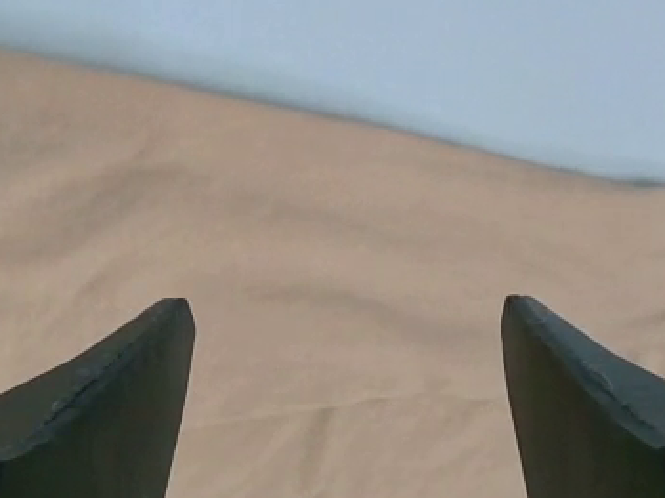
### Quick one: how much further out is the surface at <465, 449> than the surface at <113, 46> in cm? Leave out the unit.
12.1

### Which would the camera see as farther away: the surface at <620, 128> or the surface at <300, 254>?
surface at <620, 128>

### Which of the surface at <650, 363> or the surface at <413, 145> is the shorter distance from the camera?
surface at <413, 145>

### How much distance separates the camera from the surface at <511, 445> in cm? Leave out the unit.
37.9

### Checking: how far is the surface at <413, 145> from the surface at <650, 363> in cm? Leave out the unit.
24.0

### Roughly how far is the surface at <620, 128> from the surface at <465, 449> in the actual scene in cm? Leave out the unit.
19.9

